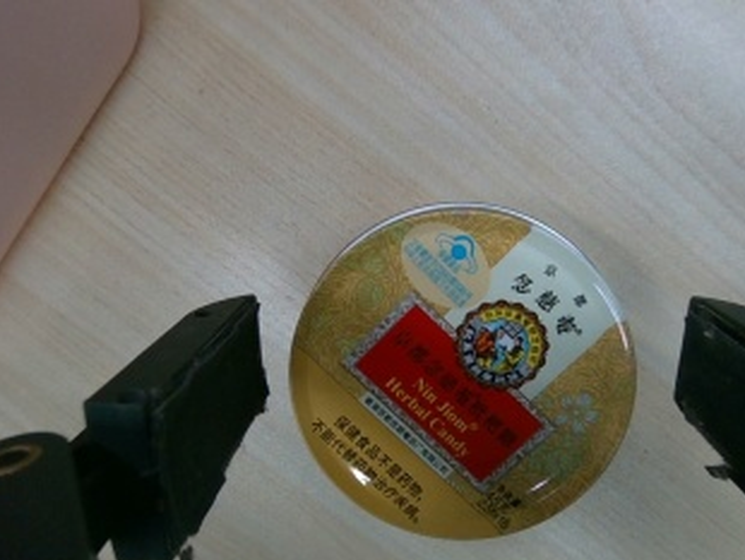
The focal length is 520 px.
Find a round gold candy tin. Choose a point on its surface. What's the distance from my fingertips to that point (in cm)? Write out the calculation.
Where the fingertips would meet: at (463, 327), depth ~ 11.2 cm
Round gold candy tin: at (462, 371), depth ~ 10.4 cm
Ahead = object depth - fingertip depth = 10.4 - 11.2 = -0.8 cm
Right of the fingertips ~ -0.1 cm
Down from the fingertips ~ 0.8 cm
Distance = sqrt(ahead**2 + right**2 + down**2) = sqrt((-0.8)**2 + (-0.1)**2 + 0.8**2) = 1.1 cm
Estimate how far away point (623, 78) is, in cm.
11.6
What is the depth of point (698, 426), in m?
0.09
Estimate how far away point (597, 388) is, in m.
0.10
